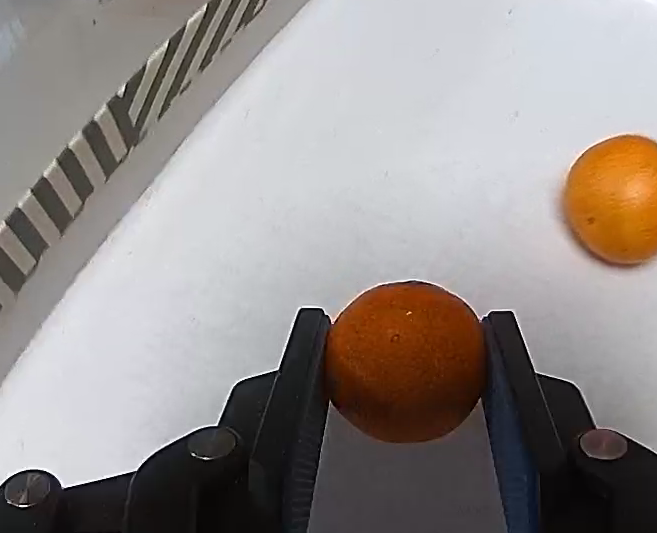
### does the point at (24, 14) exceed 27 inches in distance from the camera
yes

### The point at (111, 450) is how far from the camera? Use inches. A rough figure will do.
The depth is 6 inches.

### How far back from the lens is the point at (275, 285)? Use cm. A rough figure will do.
Looks like 16 centimetres.

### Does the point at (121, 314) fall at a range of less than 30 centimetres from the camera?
yes

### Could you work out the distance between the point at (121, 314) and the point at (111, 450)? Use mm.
About 37 millimetres apart.

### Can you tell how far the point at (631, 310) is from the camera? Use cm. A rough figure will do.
It's roughly 15 centimetres from the lens.

